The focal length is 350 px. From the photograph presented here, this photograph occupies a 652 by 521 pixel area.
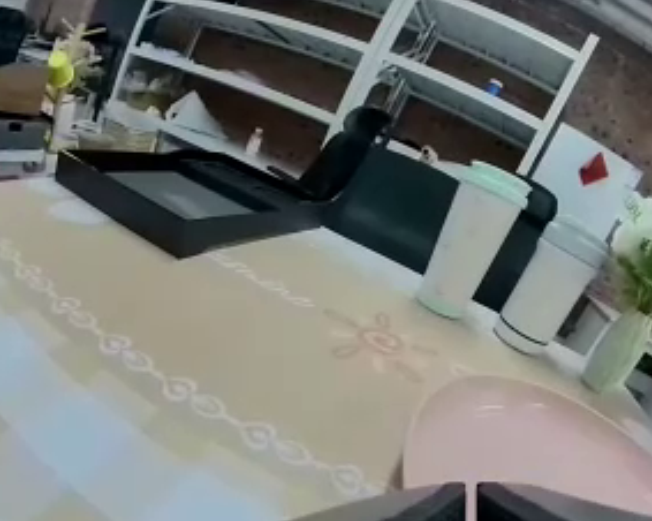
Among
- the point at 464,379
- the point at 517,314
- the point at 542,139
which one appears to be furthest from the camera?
the point at 542,139

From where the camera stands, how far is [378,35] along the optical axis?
69.84 inches

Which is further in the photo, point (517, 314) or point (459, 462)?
point (517, 314)

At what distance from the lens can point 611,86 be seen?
1.721m

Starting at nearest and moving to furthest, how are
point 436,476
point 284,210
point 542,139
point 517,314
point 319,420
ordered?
point 436,476 < point 319,420 < point 517,314 < point 284,210 < point 542,139

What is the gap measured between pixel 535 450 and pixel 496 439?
0.037m

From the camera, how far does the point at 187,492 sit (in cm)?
13.6

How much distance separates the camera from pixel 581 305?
1.904 m

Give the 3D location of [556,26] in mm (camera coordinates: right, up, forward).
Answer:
(1379, 1695, 1841)

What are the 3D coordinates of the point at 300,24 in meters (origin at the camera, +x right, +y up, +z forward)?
(-0.228, 1.343, 1.949)

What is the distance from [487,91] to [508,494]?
1982 mm

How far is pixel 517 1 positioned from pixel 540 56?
785 mm

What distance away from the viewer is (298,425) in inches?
7.43

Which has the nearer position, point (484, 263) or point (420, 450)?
point (420, 450)

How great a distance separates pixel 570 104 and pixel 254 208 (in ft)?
7.732

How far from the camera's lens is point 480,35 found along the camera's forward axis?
180.0cm

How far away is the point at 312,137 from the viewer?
8.086 ft

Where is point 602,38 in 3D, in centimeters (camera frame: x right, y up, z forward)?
(167.8, 164.5, 170.6)

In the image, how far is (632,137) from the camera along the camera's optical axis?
169.2 centimetres

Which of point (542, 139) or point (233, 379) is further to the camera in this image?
point (542, 139)

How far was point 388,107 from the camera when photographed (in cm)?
233.5

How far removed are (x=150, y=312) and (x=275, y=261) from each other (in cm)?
16.8

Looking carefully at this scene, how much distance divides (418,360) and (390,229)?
115.5cm
